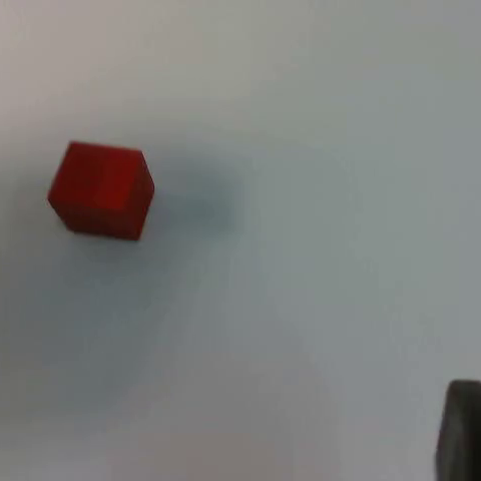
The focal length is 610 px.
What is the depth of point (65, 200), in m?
0.389
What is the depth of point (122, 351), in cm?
39.5
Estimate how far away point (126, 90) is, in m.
0.497
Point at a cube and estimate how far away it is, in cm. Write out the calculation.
Location: (101, 189)
Edge pixels: (52, 183), (152, 197)
Size in pixels = √((152 - 52)² + (197 - 183)²) = 101 px
Physical size ≈ 6.7 cm
Depth = focal length × physical size / size in pixels = 610 × 6.7 / 101 = 40.5 cm
